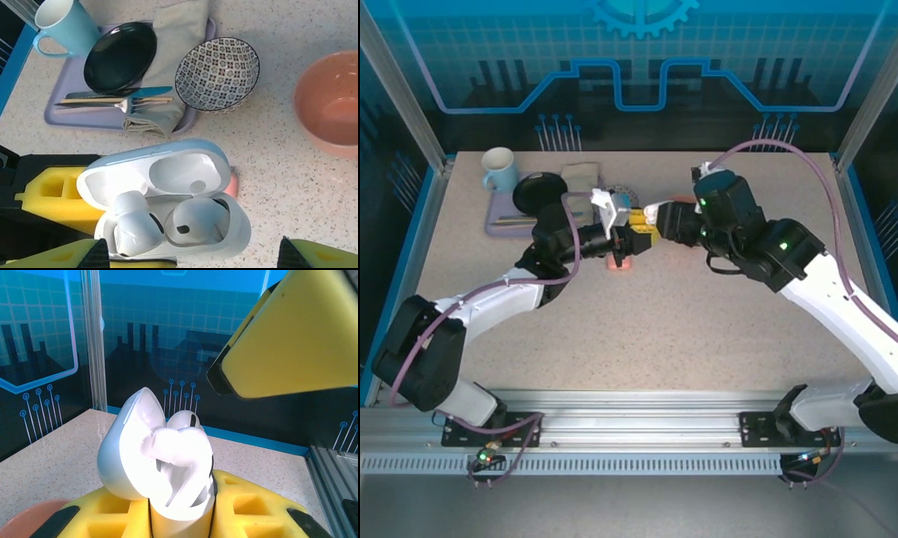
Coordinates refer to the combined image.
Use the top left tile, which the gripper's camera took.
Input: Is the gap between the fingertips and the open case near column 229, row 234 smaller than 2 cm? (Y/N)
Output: N
